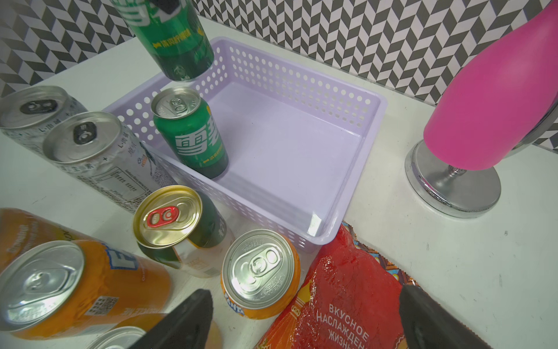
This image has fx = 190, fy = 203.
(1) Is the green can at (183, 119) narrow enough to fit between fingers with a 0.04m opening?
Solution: no
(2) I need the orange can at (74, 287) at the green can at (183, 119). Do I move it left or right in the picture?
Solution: right
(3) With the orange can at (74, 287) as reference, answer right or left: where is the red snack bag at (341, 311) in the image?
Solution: right
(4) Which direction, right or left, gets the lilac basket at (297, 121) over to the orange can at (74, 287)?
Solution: left
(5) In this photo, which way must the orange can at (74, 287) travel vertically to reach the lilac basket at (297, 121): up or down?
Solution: up
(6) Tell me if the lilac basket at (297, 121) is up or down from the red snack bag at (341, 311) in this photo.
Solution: up
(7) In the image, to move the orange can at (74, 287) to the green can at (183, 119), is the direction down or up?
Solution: up
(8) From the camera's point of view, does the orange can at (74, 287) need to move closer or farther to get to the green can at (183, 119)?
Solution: farther
